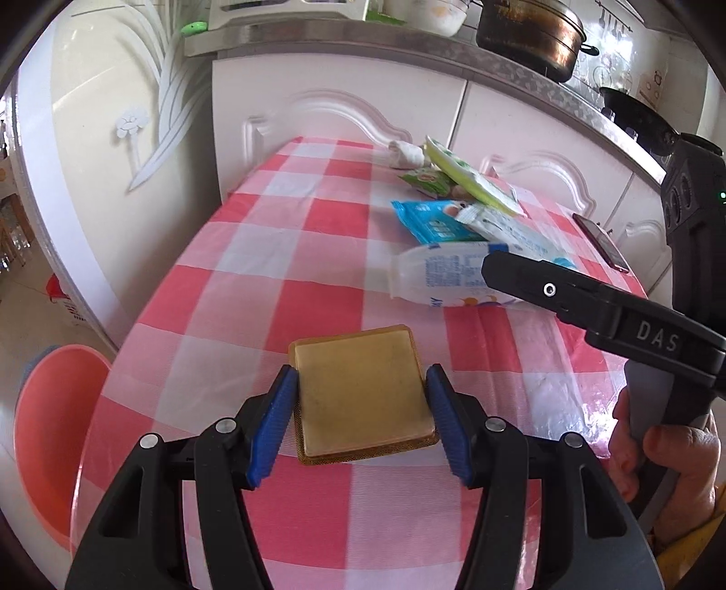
A gripper closing on the flat square yellow-brown sachet needs an opening of about 5.4 cm.
